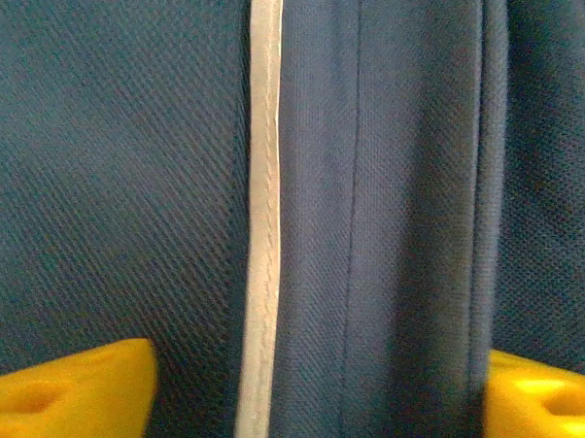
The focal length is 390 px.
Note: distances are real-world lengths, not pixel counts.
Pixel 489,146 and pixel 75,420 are 91 millimeters apart.
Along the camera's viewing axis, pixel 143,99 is 97 millimeters out.
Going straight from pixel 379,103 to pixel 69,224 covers 83 millimeters.
